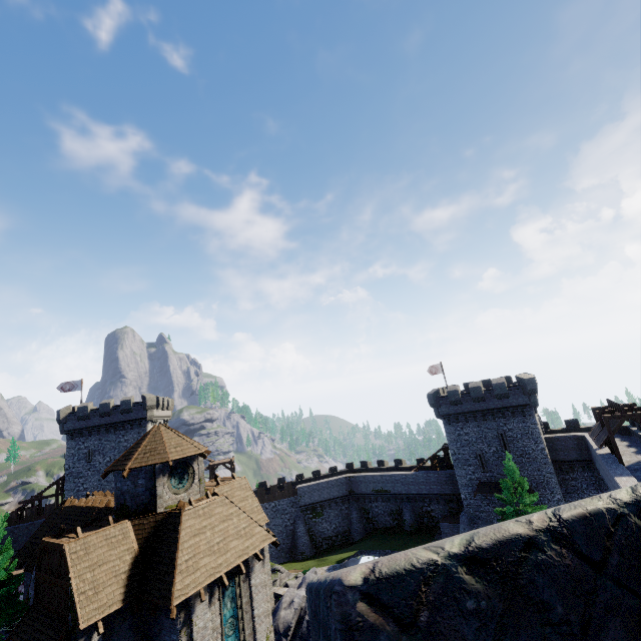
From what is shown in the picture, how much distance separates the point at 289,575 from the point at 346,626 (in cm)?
3782

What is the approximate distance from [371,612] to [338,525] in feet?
181

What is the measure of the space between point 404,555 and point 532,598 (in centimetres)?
45

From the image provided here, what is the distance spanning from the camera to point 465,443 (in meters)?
38.2

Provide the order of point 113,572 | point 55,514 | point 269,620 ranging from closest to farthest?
point 113,572
point 269,620
point 55,514

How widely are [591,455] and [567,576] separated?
144ft

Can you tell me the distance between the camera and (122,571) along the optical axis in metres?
16.6

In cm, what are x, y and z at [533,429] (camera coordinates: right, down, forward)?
(2303, 1176, 3469)

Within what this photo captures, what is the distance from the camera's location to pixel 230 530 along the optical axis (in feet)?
62.8

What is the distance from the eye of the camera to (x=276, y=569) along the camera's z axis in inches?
1147

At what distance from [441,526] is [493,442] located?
12862 mm

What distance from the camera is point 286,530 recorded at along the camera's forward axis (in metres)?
46.2

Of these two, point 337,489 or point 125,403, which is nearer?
point 125,403

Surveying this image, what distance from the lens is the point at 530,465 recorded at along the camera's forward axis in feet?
113

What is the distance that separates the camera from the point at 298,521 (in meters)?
46.2

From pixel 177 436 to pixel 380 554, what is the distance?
2937 cm

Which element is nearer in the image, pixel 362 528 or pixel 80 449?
pixel 80 449

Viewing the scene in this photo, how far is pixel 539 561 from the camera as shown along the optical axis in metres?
1.10

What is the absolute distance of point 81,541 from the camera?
54.1 ft

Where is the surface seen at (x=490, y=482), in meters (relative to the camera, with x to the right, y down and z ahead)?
(19.22, 18.31, 36.28)

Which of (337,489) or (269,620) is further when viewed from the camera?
(337,489)

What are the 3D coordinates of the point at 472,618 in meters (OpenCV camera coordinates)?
(0.48, 0.95, 1.02)

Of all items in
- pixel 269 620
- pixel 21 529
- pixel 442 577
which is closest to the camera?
pixel 442 577
